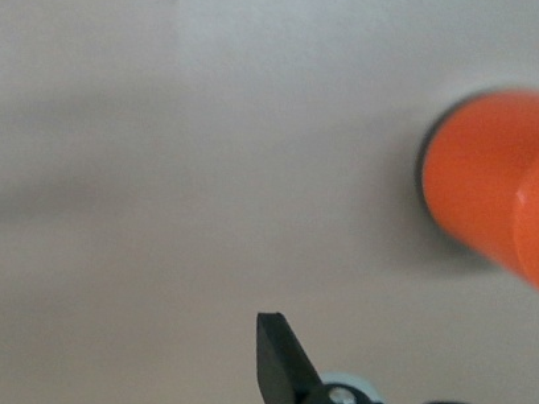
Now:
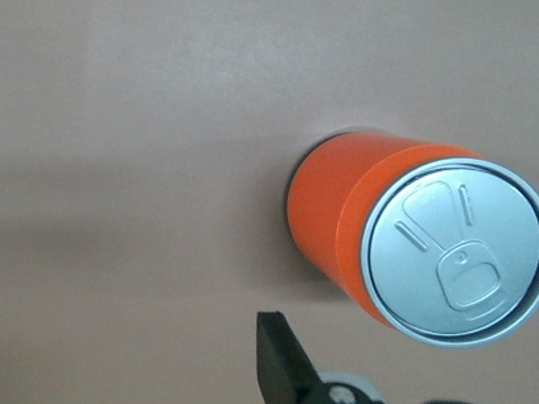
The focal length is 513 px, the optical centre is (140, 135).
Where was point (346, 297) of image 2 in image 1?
[496, 267]
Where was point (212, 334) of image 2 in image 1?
[352, 322]
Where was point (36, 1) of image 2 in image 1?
[116, 9]
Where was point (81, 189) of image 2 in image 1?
[195, 197]
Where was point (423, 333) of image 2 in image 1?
out of view
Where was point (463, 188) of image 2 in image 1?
out of view
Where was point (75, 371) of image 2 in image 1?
[216, 375]
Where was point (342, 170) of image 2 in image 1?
[502, 149]
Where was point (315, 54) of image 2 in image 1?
[434, 12]
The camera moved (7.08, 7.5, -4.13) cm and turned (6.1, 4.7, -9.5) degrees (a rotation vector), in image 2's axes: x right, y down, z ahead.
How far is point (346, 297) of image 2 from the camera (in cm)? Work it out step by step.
Same point in image 1: (496, 267)
Lens distortion: small
Without the rotation = (496, 267) rotated by (-6.1, -4.7, 9.5) degrees = (419, 372)
Shift in y = 372 - 297 = 75 px
Pixels from centre = 372 - 135 = 237 px
Depth = (focal length * move down - pixels from centre * move ahead) / shift = (513 * 7.5 - 237 * (-4.13)) / 75 = (3847.5 - (-978.81)) / 75 = 4826.31 / 75 = 64.4 cm
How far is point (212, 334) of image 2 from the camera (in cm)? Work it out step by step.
Same point in image 1: (352, 322)
Lens distortion: small
Without the rotation = (352, 322) rotated by (-6.1, -4.7, 9.5) degrees = (275, 410)
Shift in y = 410 - 334 = 76 px
Pixels from centre = 410 - 135 = 275 px
Depth = (focal length * move down - pixels from centre * move ahead) / shift = (513 * 7.5 - 275 * (-4.13)) / 76 = (3847.5 - (-1135.75)) / 76 = 4983.25 / 76 = 65.6 cm
